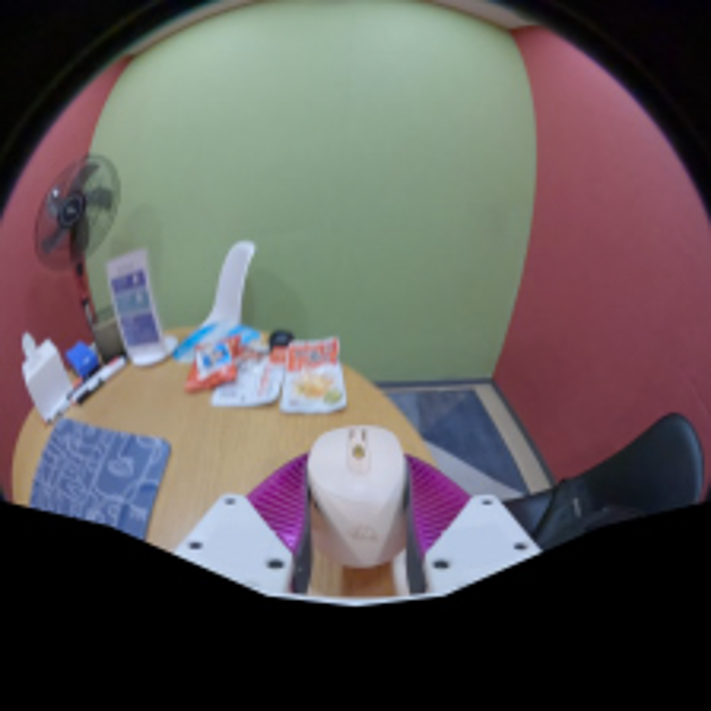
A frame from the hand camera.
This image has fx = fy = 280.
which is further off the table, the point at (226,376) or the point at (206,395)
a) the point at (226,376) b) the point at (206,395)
a) the point at (226,376)
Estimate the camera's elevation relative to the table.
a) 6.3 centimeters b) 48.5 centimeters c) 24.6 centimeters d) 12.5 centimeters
c) 24.6 centimeters
